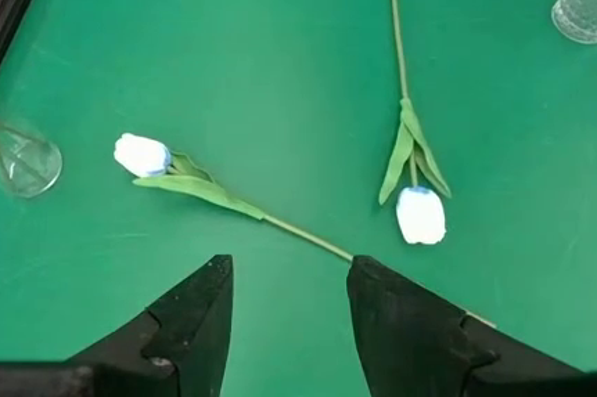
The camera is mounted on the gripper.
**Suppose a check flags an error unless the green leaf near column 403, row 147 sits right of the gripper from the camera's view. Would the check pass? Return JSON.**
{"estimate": "yes"}

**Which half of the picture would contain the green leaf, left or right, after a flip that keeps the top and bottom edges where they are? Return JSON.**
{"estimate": "left"}

